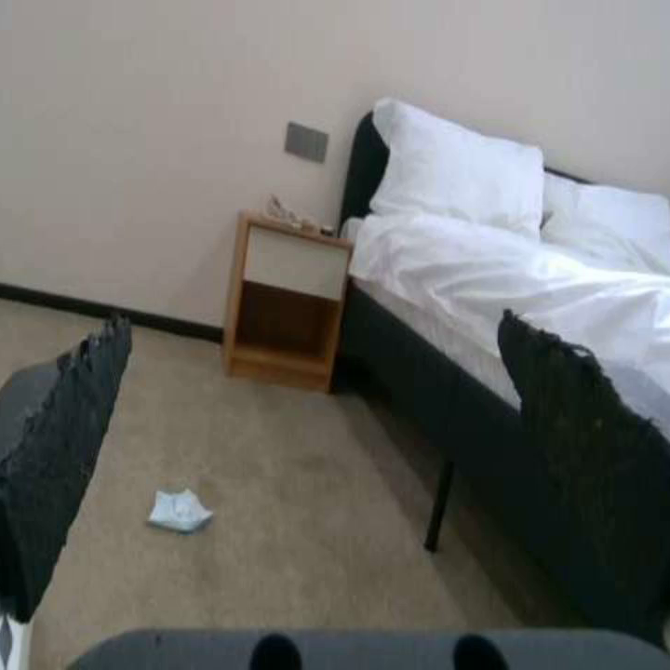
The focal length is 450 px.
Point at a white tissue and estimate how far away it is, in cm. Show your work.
Position in the image: (179, 513)
Opposite edges: (155, 502), (209, 518)
Apparent size = √((209 - 155)² + (518 - 502)²) = 56 px
Real size ≈ 11.7 cm
Depth = focal length · real size / apparent size = 450 · 11.7 / 56 = 94.0 cm
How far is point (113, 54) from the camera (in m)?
1.669
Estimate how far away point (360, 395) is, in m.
1.782
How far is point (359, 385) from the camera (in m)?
1.879
